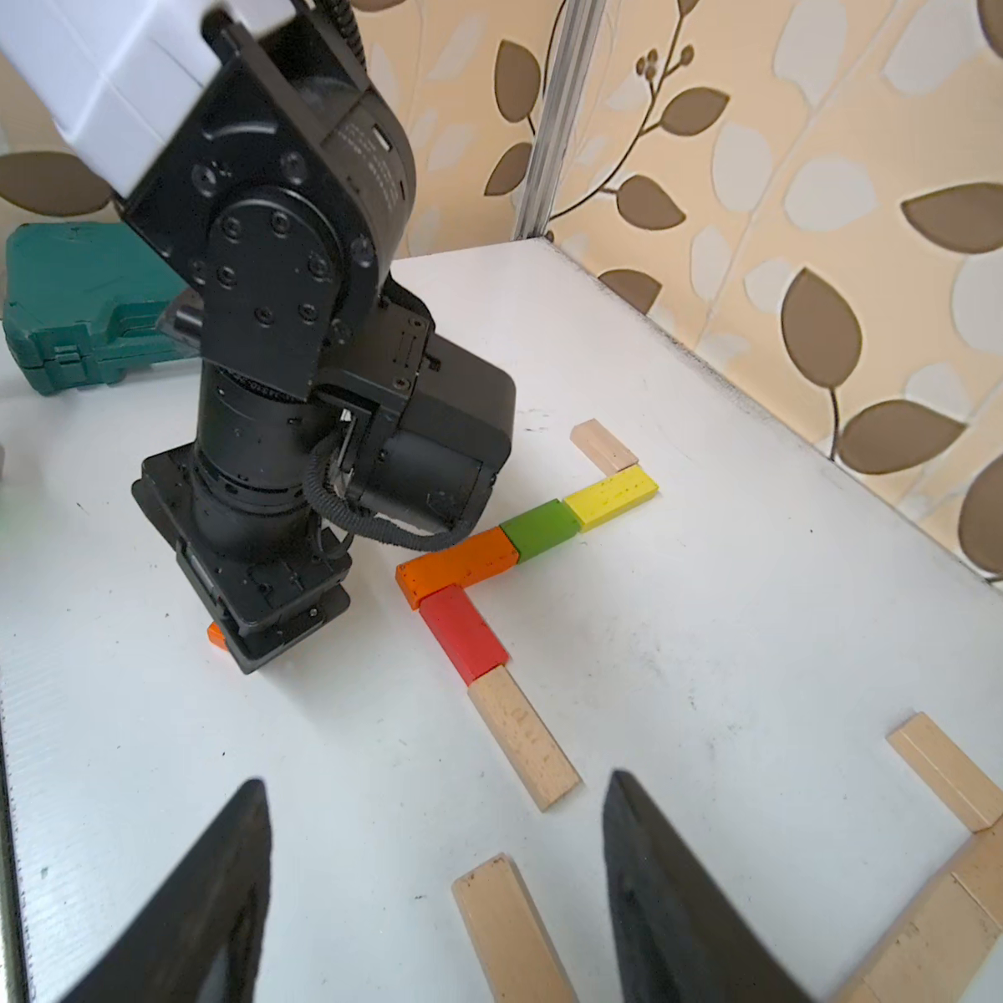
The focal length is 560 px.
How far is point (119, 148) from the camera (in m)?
0.146
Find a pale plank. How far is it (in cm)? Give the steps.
Position in the image: (509, 929)
Edges: (477, 955), (544, 925)
Size in pixels = sqrt((544 - 477)^2 + (955 - 925)^2) = 73 px
True size: about 3.5 cm
Depth = focal length * true size / size in pixels = 560 * 3.5 / 73 = 26.8 cm
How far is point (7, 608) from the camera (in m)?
0.353
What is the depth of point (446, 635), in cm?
37.3
